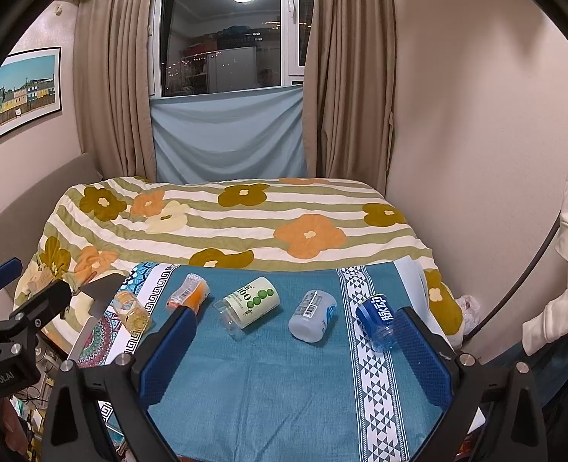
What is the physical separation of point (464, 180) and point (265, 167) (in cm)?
128.7

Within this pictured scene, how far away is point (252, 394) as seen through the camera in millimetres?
288

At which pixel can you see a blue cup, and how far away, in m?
(377, 317), 0.337 m

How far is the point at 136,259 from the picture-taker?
2.782 ft

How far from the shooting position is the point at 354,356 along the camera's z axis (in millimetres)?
338

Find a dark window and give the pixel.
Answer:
(219, 46)

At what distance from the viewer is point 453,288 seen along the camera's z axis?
797 millimetres

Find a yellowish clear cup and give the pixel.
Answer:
(131, 311)

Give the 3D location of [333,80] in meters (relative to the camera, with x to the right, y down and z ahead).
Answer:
(0.291, -0.922, 1.198)

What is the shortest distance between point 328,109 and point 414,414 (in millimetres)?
1505

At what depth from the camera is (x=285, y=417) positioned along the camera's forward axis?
0.258 metres

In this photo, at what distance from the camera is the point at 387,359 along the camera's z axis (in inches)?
12.76

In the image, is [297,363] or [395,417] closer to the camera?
[395,417]

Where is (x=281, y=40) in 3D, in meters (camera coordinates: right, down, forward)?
(-0.030, -1.257, 1.173)

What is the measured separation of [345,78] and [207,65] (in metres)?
0.922

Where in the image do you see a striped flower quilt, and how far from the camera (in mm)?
(235, 226), 1010 mm

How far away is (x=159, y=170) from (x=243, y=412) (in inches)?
69.33

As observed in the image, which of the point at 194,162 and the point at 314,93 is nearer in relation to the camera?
the point at 314,93

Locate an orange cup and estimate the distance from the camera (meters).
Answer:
(189,293), 0.397 meters

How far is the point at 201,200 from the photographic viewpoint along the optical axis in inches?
46.62

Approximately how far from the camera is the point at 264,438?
0.228 meters

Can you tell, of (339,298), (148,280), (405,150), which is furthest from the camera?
(405,150)
